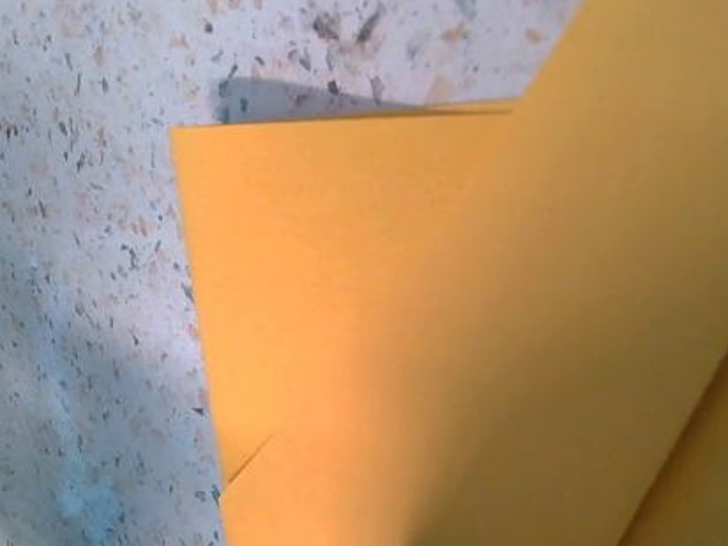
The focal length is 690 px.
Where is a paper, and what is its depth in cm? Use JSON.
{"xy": [472, 451], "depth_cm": 7.7}
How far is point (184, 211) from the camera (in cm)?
10.4
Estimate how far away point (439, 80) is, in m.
0.072
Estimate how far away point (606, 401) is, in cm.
6.6
